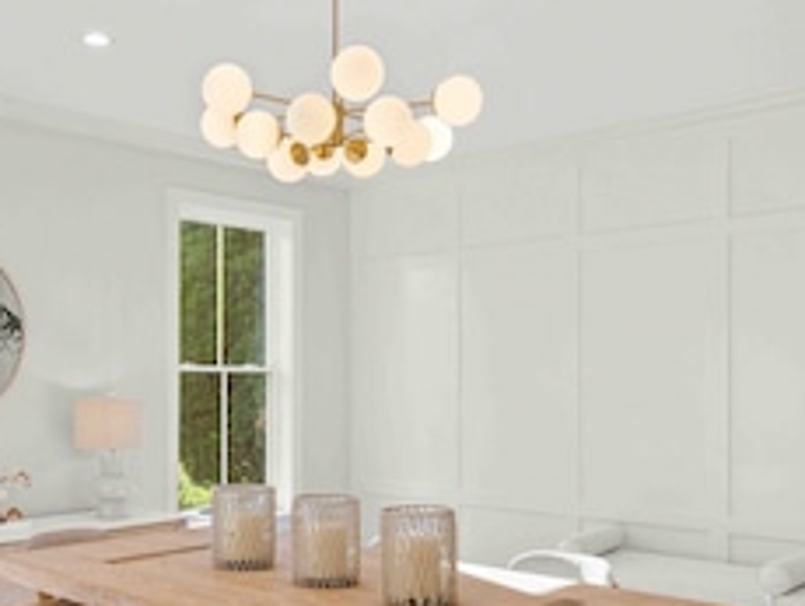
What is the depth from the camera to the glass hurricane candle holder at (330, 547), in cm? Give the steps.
Edge pixels: (325, 493), (325, 589)
Physical size parallel to the image plane: about 25.6 cm
Apparent size = 589 - 493 = 96 px
Focal length: about 990 px
Depth = focal length * physical size / apparent size = 990 * 25.6 / 96 = 264.0 cm
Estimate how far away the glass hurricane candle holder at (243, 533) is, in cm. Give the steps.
Edge pixels: (244, 483), (244, 572)
Physical size parallel to the image plane: about 25.8 cm
Apparent size = 572 - 483 = 89 px
Depth = focal length * physical size / apparent size = 990 * 25.8 / 89 = 287.0 cm
